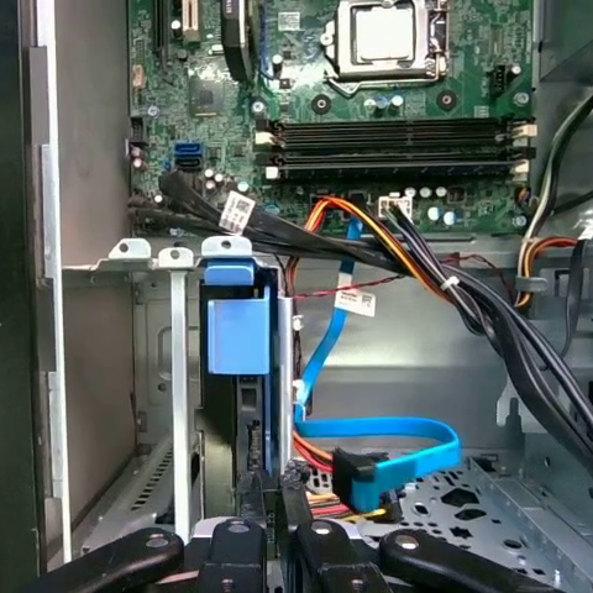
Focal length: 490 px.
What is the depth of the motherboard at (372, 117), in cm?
29.2
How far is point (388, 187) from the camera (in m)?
0.29
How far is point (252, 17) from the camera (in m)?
0.24
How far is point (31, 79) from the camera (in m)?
0.16
